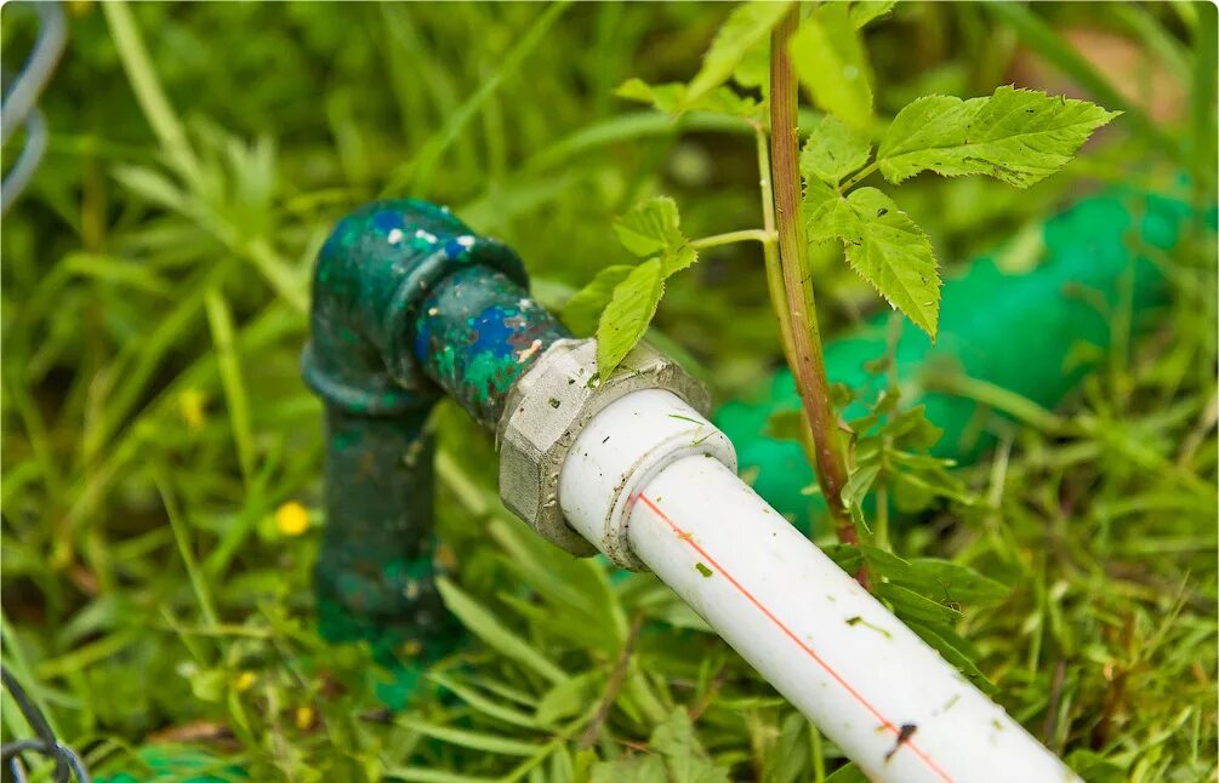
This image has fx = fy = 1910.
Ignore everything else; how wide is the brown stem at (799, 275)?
0.005 metres

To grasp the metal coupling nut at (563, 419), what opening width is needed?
0.042 metres

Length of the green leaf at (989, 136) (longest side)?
0.045 metres

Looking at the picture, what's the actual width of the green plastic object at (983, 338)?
0.045 metres

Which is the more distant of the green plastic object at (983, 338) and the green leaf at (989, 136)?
the green plastic object

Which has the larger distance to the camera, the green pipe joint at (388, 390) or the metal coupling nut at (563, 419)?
the green pipe joint

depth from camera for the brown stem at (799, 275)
0.376 metres

